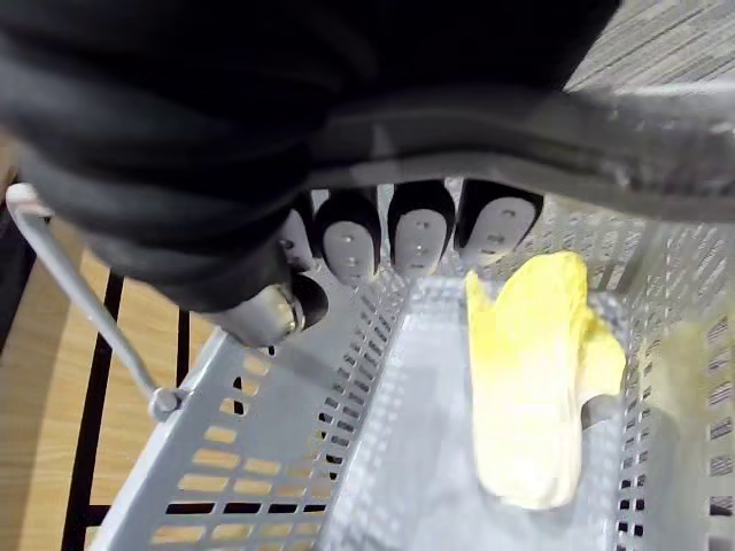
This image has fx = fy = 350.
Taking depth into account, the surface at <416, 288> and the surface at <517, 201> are 28.8 cm apart.
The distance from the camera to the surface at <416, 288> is 36.1 cm.
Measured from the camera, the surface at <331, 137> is 6.1 cm away.
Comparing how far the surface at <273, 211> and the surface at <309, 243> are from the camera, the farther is the surface at <309, 243>.
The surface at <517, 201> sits 7.5 cm from the camera.
